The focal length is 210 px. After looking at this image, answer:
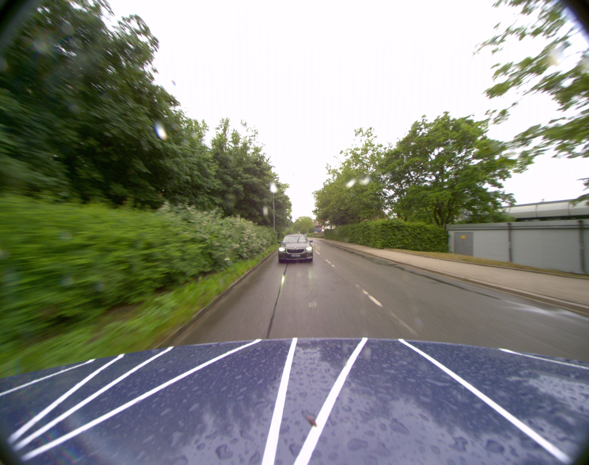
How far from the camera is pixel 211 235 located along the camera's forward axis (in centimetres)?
689

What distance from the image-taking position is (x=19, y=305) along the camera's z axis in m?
2.40

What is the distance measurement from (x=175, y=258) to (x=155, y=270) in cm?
75

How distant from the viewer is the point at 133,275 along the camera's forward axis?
3606mm

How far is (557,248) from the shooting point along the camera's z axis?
11.7 metres

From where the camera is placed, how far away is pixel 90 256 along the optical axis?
334 centimetres

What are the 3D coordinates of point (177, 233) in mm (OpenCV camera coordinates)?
(-3401, -45, 5967)

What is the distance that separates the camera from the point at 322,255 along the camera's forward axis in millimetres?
15500

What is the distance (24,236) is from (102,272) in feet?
3.17

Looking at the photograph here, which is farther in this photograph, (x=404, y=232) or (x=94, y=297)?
(x=404, y=232)

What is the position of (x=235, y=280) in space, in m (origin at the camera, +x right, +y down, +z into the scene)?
(-1.99, 1.50, 6.82)

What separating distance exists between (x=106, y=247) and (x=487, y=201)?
25448mm

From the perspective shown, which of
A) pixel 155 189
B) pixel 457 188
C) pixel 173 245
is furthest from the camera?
pixel 457 188

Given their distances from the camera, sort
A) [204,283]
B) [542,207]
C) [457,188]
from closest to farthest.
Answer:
[204,283], [457,188], [542,207]

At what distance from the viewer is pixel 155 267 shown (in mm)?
4220

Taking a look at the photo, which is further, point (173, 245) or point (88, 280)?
point (173, 245)

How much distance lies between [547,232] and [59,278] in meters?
20.1

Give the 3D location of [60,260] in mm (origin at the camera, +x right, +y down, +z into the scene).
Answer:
(-3281, 359, 2890)

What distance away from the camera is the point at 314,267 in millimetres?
10187

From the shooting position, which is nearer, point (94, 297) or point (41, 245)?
point (41, 245)

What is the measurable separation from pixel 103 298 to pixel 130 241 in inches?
48.5

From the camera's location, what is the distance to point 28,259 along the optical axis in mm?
2788

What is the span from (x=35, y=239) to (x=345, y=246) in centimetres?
2295
